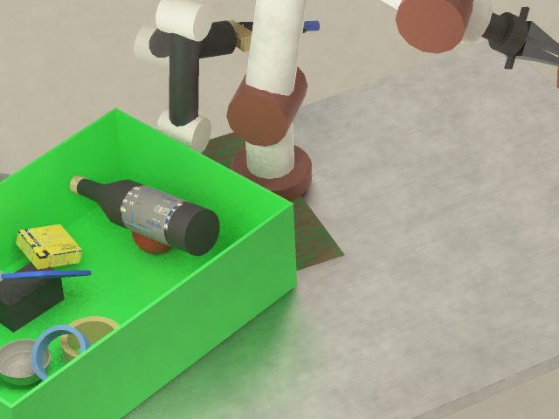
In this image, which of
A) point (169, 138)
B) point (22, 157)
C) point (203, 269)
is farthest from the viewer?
point (22, 157)

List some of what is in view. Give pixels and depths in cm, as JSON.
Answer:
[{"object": "box", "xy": [28, 298], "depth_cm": 353.0}]

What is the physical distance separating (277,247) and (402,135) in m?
0.487

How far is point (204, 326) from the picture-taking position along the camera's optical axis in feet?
11.334

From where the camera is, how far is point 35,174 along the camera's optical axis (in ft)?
11.883

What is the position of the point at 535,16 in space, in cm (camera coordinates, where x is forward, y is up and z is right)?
(578.5, 50.3, 66.6)

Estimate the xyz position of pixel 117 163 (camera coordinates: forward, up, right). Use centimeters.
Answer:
(377.4, 7.8, -27.5)

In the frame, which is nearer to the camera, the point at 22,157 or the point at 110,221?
the point at 110,221

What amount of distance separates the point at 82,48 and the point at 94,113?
0.941 ft

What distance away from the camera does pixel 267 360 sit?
3476 mm

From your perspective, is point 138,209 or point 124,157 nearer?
point 138,209

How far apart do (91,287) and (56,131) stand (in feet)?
6.248

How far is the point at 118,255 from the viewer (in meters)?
3.680

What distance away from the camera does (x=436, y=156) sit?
3.859 metres

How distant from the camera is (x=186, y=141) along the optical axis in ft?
12.100

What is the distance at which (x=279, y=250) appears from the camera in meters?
3.526

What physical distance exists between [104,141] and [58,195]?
0.393 feet

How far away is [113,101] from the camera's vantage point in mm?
5567
